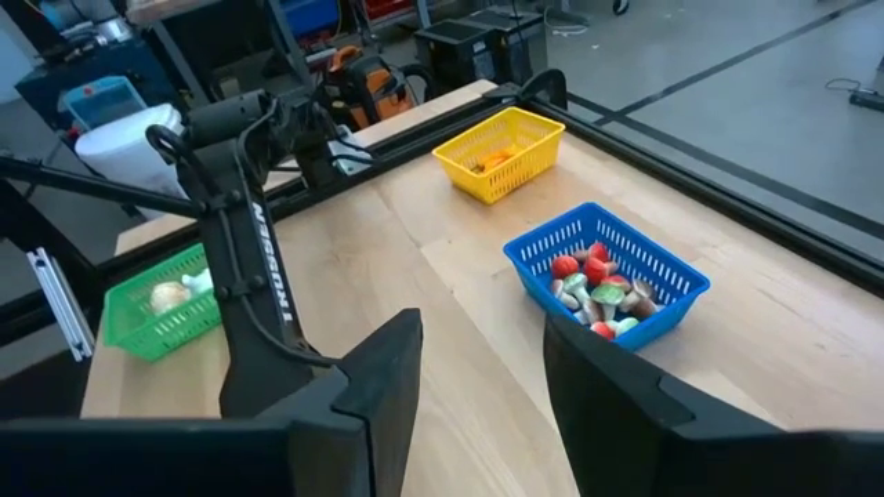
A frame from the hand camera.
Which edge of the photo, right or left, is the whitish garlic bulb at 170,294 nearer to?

left

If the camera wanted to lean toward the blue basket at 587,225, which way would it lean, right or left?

right

